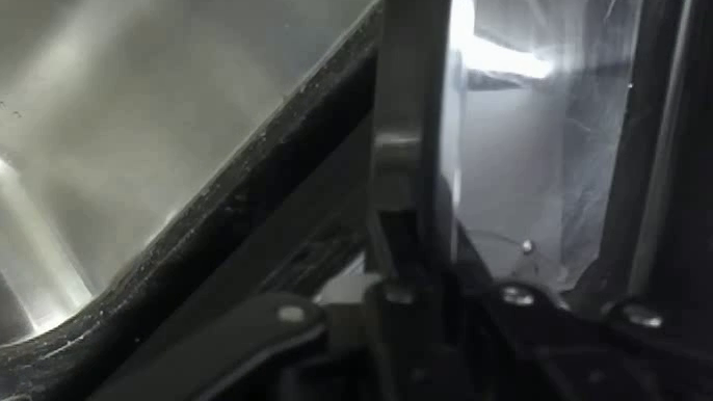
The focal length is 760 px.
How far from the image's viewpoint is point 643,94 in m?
0.197

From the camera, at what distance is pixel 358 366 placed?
0.407 feet

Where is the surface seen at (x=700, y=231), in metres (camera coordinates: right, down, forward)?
(0.088, 0.008, 0.206)

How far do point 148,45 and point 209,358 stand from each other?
330mm

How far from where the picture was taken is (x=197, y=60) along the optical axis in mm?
396

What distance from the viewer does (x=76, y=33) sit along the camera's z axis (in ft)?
1.311

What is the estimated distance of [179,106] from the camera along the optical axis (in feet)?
1.320

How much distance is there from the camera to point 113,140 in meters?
0.422

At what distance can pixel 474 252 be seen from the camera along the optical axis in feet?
0.497

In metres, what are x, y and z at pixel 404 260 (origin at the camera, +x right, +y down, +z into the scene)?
(0.009, 0.011, 0.146)

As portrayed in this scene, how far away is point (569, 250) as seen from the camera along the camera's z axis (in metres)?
0.205

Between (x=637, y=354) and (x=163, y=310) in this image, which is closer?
(x=637, y=354)

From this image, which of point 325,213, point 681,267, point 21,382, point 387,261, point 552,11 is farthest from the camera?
point 21,382

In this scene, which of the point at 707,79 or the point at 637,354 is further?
the point at 707,79

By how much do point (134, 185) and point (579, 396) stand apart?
0.355m

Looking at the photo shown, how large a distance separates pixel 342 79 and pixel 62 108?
172mm

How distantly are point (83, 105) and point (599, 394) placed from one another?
0.380 metres

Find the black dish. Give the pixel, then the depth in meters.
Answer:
[552, 64], 0.189 meters
